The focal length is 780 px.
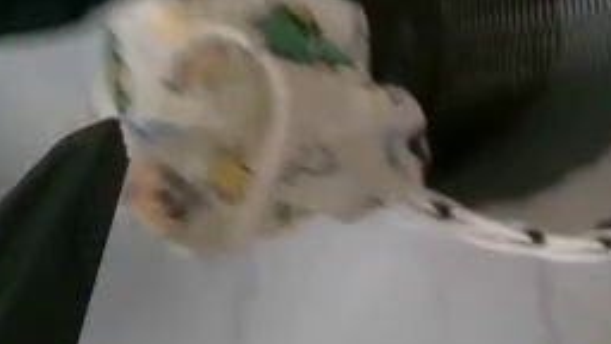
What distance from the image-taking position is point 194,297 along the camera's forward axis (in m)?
0.736

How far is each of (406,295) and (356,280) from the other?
6.4 cm

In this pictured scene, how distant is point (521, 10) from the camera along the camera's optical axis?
0.722 meters

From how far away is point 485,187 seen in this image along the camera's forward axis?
56.3 cm

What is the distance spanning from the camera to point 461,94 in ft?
2.460

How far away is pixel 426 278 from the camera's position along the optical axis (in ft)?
2.743

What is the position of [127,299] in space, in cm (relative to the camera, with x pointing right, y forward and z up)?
(-16.0, 71.4, -11.6)

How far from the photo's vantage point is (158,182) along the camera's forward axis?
0.245 metres

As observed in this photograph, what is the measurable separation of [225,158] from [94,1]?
80 mm

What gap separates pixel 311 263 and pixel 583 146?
1.066ft

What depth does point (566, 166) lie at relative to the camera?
525 millimetres

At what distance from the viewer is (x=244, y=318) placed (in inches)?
29.74

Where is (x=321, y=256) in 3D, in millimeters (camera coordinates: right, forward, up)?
(18, 784, -86)

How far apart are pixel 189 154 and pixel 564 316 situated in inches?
30.87

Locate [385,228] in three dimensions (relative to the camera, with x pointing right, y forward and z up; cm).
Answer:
(8.6, 80.6, -5.9)

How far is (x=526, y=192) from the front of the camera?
0.506 meters

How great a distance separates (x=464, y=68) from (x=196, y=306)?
348 mm
